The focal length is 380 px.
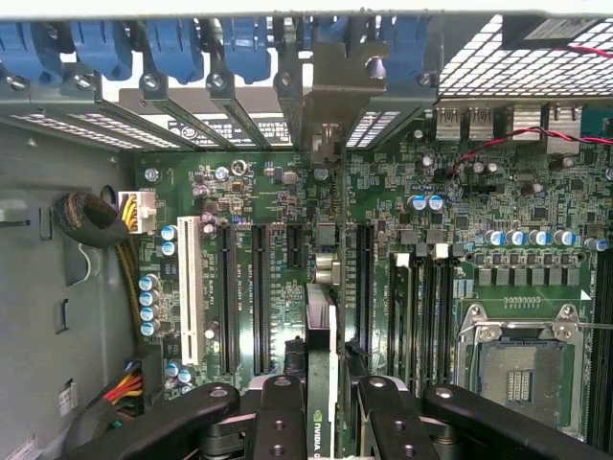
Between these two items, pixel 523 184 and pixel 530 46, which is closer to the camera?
pixel 530 46

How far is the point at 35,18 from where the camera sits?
72 mm

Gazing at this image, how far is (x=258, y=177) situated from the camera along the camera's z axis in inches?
8.78

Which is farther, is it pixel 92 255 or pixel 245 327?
pixel 245 327

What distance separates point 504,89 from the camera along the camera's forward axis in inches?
6.79

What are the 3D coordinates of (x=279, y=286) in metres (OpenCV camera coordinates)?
(-0.016, 0.031, 0.228)

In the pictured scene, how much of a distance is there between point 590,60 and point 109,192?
23.2cm

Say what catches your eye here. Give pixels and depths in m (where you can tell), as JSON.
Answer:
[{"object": "processor socket", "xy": [516, 369], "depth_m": 0.228}, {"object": "green motherboard", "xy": [249, 183], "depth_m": 0.223}, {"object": "gpu", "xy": [323, 321]}]

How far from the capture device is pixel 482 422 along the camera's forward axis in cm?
8.7

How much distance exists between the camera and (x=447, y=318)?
22.6cm

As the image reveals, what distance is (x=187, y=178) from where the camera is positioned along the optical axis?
0.733ft

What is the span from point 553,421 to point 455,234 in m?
0.133

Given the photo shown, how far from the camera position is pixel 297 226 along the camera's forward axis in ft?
0.720

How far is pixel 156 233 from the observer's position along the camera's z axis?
0.741 ft

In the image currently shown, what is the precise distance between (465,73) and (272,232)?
12.9 cm

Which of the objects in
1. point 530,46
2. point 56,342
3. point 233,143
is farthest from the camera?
point 233,143

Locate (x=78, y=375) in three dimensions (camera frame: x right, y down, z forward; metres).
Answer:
(-0.111, 0.069, 0.182)

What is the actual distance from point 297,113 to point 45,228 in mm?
119
